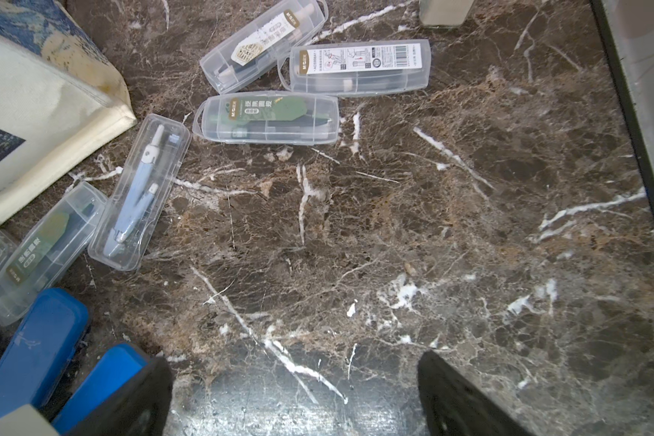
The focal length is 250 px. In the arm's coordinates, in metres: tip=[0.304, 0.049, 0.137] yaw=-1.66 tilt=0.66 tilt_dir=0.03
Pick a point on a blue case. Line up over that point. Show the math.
Blue case: pixel (42, 347)
Where the gripper would land: (306, 317)
Offset right in the picture ≈ -0.226 m
Offset up in the picture ≈ -0.026 m
Picture right, in the arm's axes = (cos(yaw), sin(yaw)) = (cos(-1.66), sin(-1.66)) = (-0.089, -0.996)
Picture up, in the arm's axes = (-sin(yaw), cos(yaw)) = (0.996, -0.089)
Move = offset right × picture right + offset up × picture up = -0.226 × (-0.089, -0.996) + (-0.026) × (0.996, -0.089) = (-0.006, 0.227) m
Goal = tip + move = (0.304, 0.049) + (-0.006, 0.227) = (0.298, 0.276) m
Distance to move = √((-0.006)² + 0.227²) = 0.227 m
Lined up before moving (within 0.02 m)? 0.227 ≥ 0.02, so no
